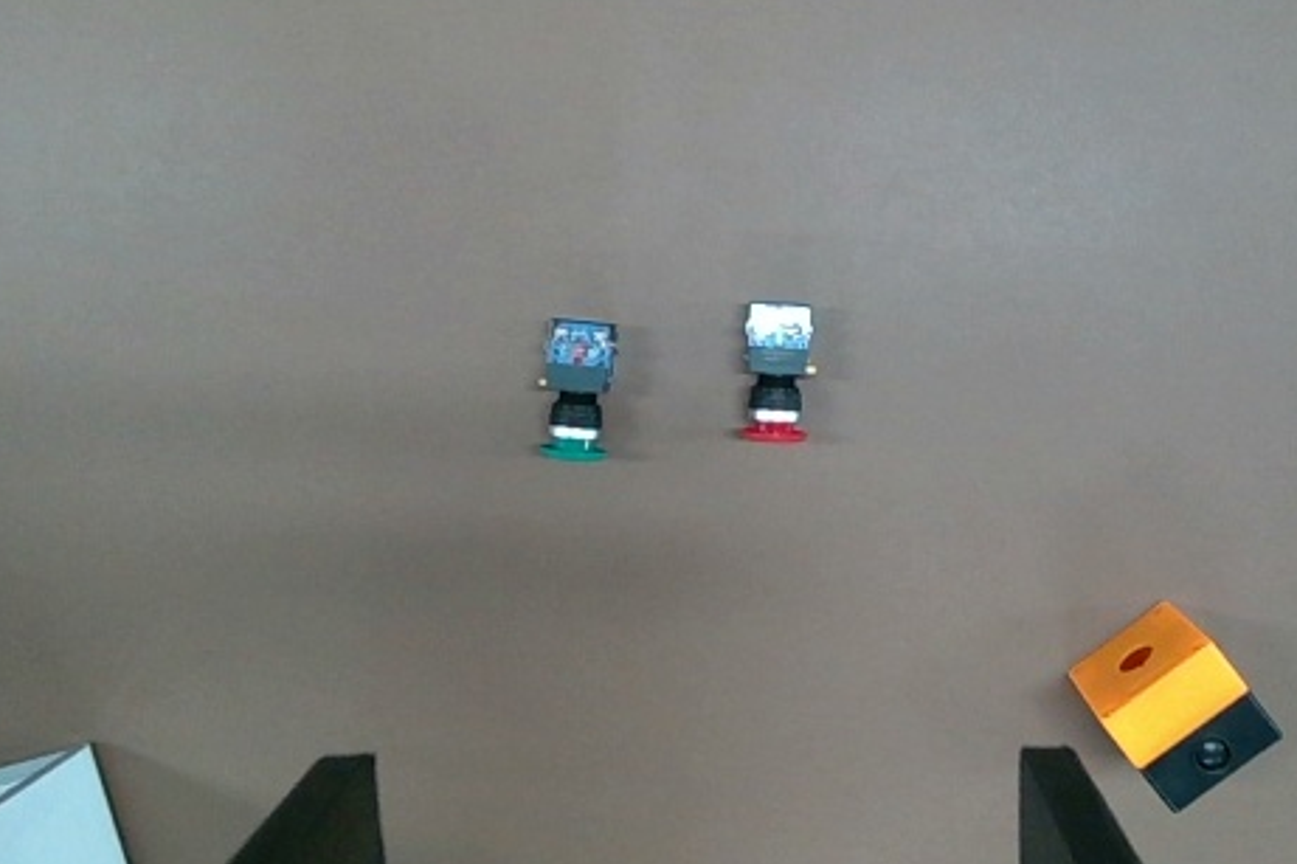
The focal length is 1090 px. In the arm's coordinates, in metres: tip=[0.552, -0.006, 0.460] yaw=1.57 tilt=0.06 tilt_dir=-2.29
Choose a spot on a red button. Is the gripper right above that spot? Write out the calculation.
Red button: at (775, 378)
Where the gripper would land: (782, 422)
Gap right in the picture ≈ -0.004 m
Gap up in the picture ≈ 0.023 m
Picture right, in the arm's axes = (cos(yaw), sin(yaw)) = (cos(1.57), sin(1.57)) = (0.001, 1.000)
Picture up, in the arm's axes = (-sin(yaw), cos(yaw)) = (-1.000, 0.001)
Move = gap right × picture right + gap up × picture up = -0.004 × (0.001, 1.000) + 0.023 × (-1.000, 0.001) = (-0.023, -0.004) m
New position = tip + move = (0.552, -0.006) + (-0.023, -0.004) = (0.529, -0.010) m
Distance to move = √((-0.023)² + (-0.004)²) = 0.023 m
Lined up (within 0.02 m)? 0.023 ≥ 0.02, so no
